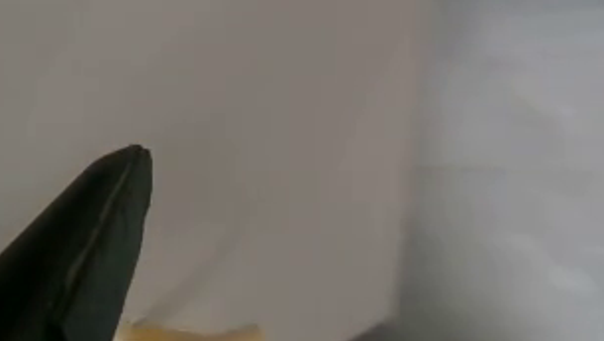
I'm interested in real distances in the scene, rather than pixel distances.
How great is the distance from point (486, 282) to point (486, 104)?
0.669ft

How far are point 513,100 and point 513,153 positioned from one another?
0.063m

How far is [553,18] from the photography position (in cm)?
73.1

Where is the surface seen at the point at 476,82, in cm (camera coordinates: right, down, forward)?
(20.3, -10.3, 74.6)

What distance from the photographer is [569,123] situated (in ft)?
2.325

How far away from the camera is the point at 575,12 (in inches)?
28.50

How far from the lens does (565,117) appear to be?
711 millimetres

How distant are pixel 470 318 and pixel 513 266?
7.5 centimetres

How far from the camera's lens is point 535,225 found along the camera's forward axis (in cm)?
70.2

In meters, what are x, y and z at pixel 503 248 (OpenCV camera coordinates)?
(0.224, 0.087, 0.706)

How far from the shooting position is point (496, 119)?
2.401 ft

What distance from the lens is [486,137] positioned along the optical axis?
2.401ft

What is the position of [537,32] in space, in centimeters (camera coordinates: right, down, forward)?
(27.3, -16.0, 73.4)

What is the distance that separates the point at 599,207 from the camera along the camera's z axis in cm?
68.8

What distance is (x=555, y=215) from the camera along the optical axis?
69.9 centimetres

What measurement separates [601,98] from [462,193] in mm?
187
